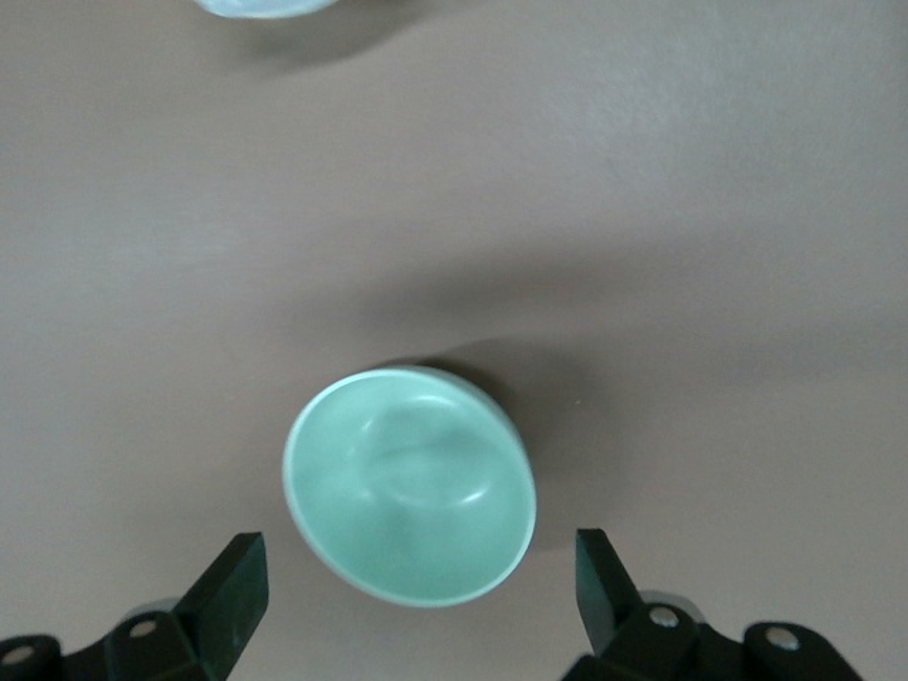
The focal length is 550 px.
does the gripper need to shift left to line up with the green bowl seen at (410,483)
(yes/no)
yes
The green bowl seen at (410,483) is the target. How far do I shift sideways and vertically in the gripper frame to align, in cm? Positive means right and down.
-1.6, 4.3
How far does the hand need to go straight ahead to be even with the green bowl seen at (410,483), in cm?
16.0
